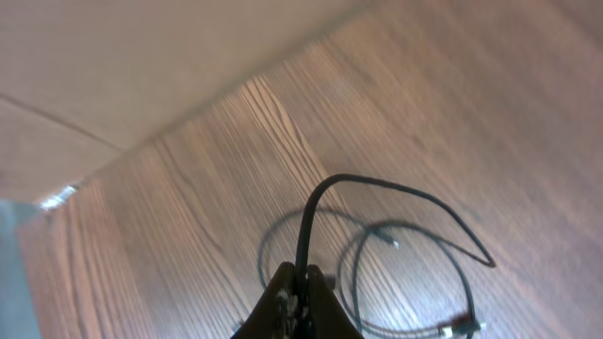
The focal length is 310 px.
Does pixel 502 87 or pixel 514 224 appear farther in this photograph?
pixel 502 87

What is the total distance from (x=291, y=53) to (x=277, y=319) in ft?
1.423

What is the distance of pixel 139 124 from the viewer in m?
0.407

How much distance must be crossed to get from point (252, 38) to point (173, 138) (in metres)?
0.179

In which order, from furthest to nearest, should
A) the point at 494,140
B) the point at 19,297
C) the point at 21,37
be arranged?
the point at 19,297
the point at 494,140
the point at 21,37

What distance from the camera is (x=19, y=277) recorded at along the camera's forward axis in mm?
419

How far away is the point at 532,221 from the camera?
1.133 feet

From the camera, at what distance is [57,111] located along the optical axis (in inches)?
12.76

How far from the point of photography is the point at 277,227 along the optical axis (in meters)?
0.385

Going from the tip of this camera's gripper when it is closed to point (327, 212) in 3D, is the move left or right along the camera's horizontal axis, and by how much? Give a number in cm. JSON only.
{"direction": "right", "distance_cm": 3.2}

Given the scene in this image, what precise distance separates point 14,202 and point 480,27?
0.712 meters

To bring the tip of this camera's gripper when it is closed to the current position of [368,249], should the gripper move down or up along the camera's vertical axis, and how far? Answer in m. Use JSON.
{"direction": "down", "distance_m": 0.060}

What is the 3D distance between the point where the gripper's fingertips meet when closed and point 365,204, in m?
0.292

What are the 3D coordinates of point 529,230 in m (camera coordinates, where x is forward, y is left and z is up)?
(0.344, -0.257, -0.068)

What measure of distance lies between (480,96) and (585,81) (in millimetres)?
126

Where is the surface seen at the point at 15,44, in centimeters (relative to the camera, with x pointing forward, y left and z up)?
(25.2, 23.8, 10.4)

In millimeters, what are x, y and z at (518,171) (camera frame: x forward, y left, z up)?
(361, -258, -2)

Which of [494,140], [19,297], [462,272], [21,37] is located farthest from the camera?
[19,297]

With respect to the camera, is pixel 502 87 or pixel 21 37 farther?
pixel 502 87

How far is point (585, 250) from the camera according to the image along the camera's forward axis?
331 mm

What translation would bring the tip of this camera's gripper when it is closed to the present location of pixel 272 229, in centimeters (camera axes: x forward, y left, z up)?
(29.0, 3.6, -4.0)

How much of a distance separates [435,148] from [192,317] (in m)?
0.366

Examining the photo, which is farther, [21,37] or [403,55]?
[403,55]

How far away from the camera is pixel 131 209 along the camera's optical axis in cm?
42.0

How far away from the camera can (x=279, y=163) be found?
40.6cm

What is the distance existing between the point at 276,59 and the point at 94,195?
0.325m

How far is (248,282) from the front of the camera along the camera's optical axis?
1.223 feet
